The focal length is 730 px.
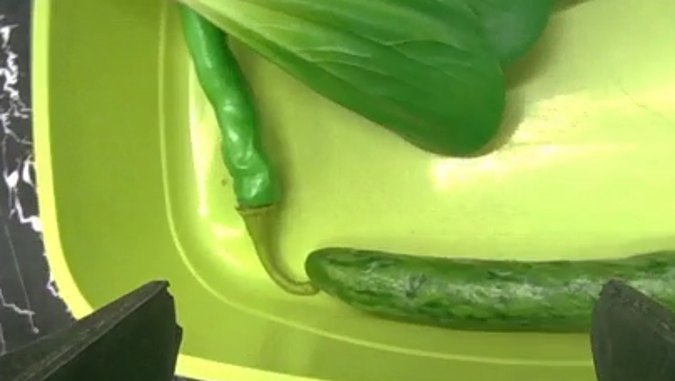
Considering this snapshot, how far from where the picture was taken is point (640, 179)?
29.2cm

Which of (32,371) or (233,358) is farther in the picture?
(233,358)

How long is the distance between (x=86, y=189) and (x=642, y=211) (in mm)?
234

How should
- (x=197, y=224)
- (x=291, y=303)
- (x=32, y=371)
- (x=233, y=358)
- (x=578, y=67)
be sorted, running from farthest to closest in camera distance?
(x=197, y=224) → (x=291, y=303) → (x=578, y=67) → (x=233, y=358) → (x=32, y=371)

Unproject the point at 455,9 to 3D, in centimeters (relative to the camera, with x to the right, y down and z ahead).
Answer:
(4.4, -6.7, 26.8)

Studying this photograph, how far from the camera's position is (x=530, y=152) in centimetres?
30.9

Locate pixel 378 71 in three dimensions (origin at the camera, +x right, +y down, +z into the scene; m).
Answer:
(0.016, -0.046, 0.278)

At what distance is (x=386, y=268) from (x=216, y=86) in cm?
10.8

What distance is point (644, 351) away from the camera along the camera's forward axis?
11.4 cm

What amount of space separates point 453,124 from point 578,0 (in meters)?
0.079

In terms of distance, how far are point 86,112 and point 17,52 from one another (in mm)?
123

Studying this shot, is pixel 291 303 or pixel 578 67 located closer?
pixel 578 67

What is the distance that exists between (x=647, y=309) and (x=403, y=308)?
0.186 meters

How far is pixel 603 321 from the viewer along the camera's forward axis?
137mm

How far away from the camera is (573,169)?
0.302m

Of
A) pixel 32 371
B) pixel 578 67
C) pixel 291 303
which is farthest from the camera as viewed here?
pixel 291 303

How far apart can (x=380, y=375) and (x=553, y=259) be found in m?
0.095

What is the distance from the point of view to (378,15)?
26.7 centimetres

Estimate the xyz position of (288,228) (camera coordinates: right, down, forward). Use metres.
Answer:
(-0.023, 0.018, 0.346)

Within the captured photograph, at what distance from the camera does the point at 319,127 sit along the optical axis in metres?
0.342

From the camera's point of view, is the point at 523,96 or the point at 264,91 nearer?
the point at 523,96

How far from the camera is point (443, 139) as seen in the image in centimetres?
29.7

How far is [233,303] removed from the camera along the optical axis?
338mm
